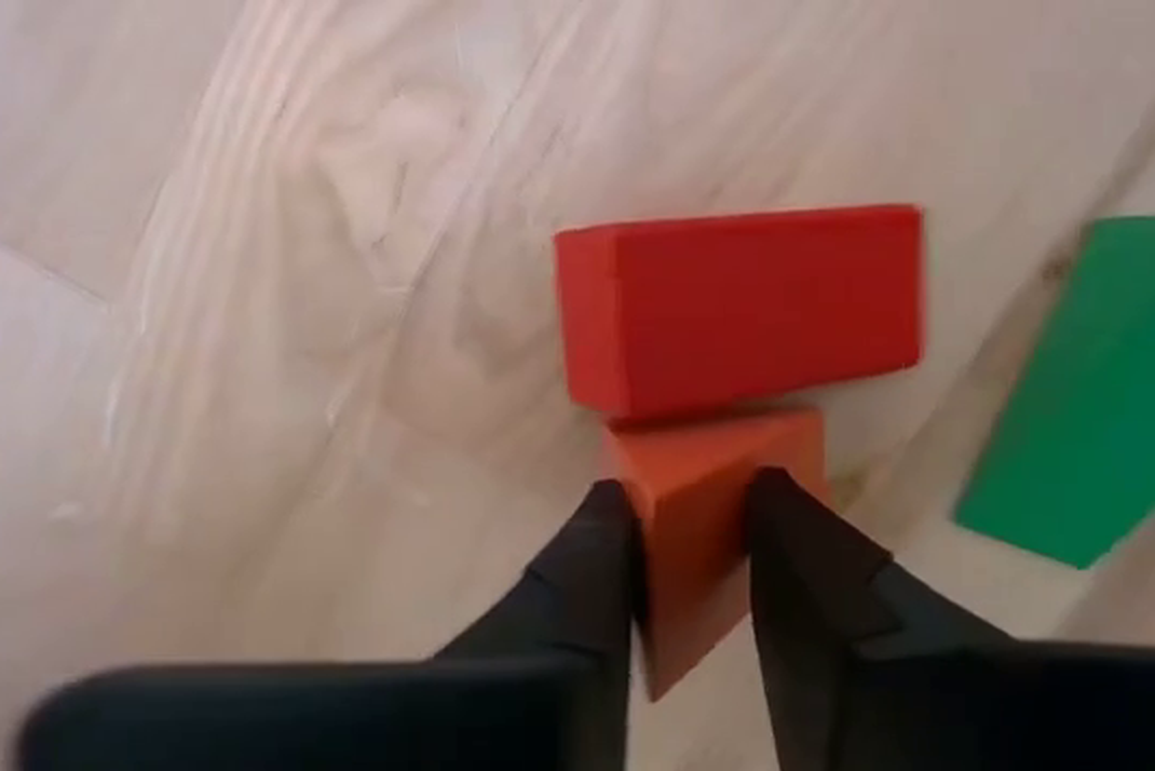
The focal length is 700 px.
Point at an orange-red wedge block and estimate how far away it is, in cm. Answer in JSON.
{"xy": [687, 465], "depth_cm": 9.2}
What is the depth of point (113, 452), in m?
0.127
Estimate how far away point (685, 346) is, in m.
0.095
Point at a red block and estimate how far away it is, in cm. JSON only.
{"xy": [726, 309], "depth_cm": 9.6}
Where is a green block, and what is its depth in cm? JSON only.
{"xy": [1151, 379], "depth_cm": 10.5}
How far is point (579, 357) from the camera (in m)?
0.103
